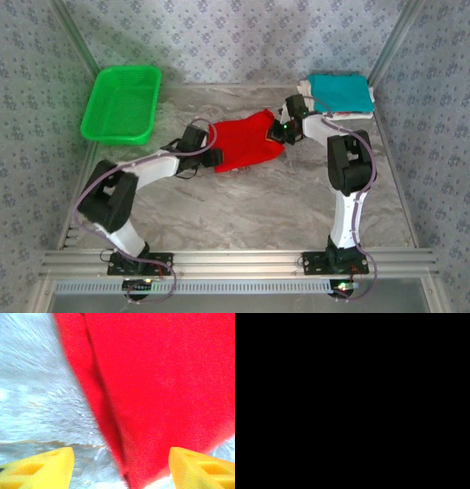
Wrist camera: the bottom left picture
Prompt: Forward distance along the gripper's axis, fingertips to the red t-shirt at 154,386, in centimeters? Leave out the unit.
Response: 7.1

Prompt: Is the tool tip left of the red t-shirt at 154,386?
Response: Yes

